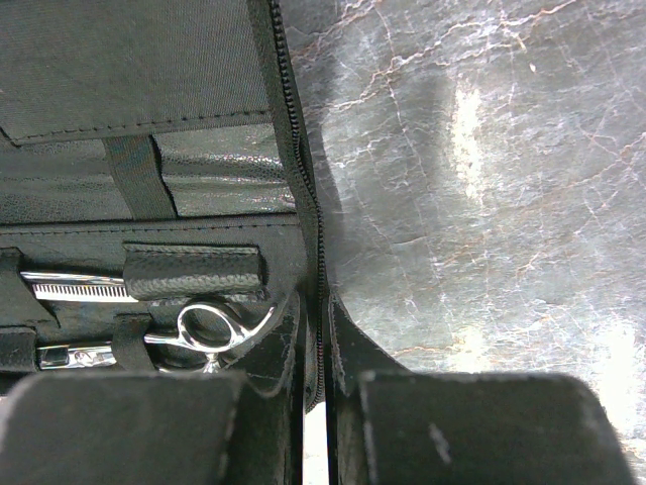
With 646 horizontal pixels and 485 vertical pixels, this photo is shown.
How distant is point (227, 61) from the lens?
0.11 metres

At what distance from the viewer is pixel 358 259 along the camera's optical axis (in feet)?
0.47

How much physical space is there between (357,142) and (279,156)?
0.03m

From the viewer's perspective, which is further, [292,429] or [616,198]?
[616,198]

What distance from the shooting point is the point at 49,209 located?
0.15m

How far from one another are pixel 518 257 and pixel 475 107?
2.07 inches

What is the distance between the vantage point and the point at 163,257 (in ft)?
0.49

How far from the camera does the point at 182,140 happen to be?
0.13 m

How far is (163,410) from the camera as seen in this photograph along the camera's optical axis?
3.2cm

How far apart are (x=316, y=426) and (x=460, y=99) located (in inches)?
6.21

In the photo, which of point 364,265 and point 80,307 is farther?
point 80,307

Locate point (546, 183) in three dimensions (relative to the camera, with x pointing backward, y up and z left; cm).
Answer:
(-12.0, 1.8, -6.9)

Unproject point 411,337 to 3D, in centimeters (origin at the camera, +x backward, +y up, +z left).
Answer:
(-15.7, -3.7, -3.6)

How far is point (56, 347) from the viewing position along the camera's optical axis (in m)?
0.18

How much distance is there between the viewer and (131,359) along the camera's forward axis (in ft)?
0.56

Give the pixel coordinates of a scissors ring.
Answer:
(167,340)

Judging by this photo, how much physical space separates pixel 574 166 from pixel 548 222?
0.02 metres

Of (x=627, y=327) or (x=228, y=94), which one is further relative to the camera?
(x=627, y=327)
